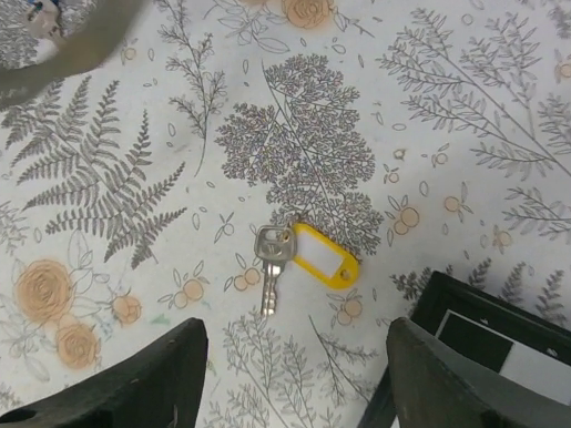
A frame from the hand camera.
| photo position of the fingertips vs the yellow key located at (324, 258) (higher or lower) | lower |
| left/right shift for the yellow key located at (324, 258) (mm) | 15 to the right |
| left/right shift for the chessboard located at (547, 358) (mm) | 124 to the right |
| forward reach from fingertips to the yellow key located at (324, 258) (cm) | 9.8 |
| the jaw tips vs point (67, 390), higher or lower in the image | higher |
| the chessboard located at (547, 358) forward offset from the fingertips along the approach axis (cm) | 3.6 |
